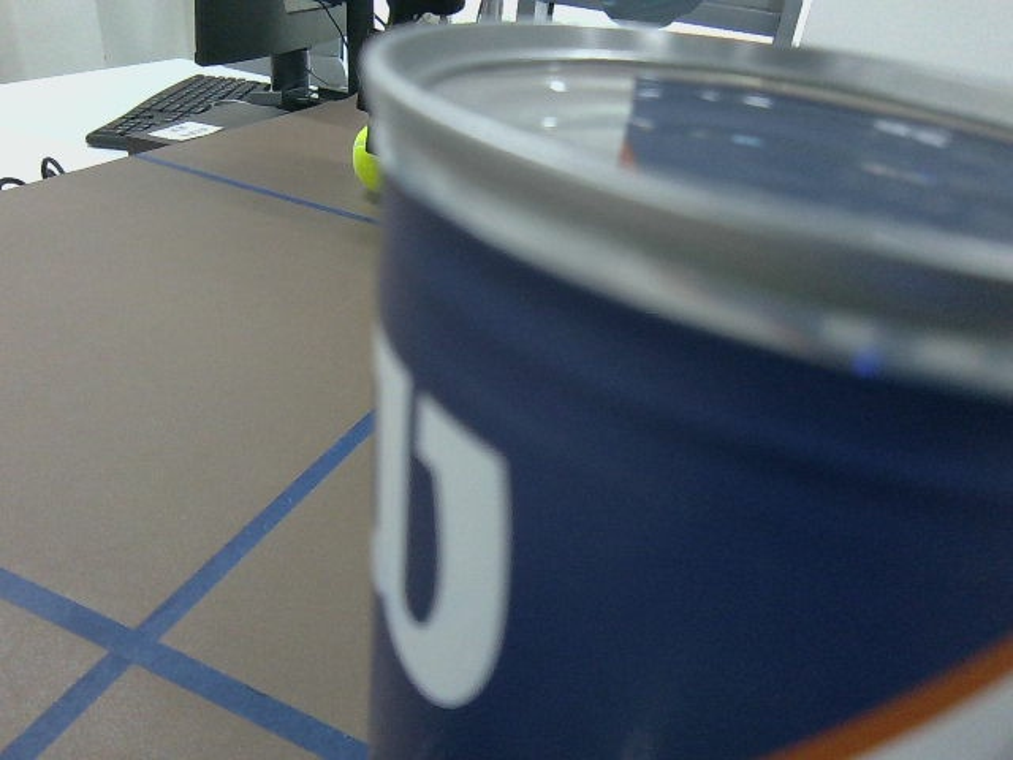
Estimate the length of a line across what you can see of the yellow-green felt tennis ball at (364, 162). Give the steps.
Real size: about 4.9 cm
Edge pixels: (357, 135), (373, 192)
Size in the image = sqrt((373 - 357)^2 + (192 - 135)^2) = 59 px
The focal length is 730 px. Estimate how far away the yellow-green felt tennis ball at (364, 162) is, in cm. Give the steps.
Distance = focal length * real size / size in the image = 730 * 4.9 / 59 = 60.6 cm
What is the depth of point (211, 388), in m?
0.379
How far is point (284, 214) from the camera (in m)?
0.591
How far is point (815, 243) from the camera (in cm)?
14.8
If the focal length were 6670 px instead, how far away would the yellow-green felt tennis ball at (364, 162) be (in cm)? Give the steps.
Distance = focal length * real size / size in the image = 6670 * 4.9 / 59 = 553.9 cm
